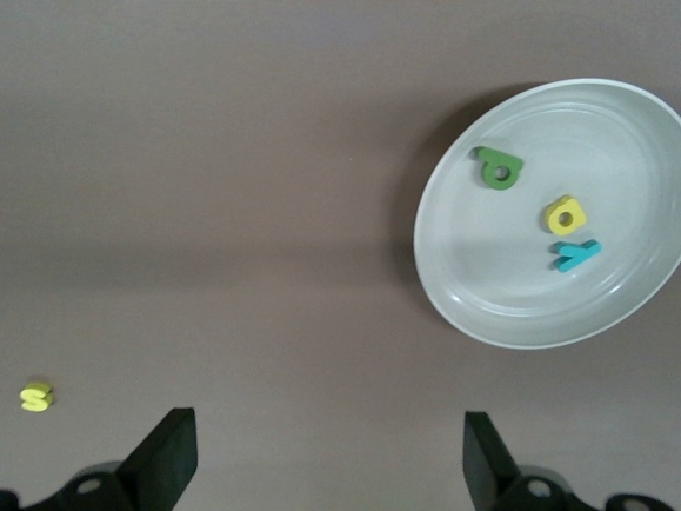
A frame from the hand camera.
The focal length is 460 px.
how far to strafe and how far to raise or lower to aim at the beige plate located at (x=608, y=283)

8.0 inches right and 0.6 inches up

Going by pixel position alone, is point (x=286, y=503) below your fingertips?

yes

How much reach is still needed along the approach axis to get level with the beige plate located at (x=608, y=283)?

7.5 inches

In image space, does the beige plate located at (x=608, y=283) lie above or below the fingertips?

above

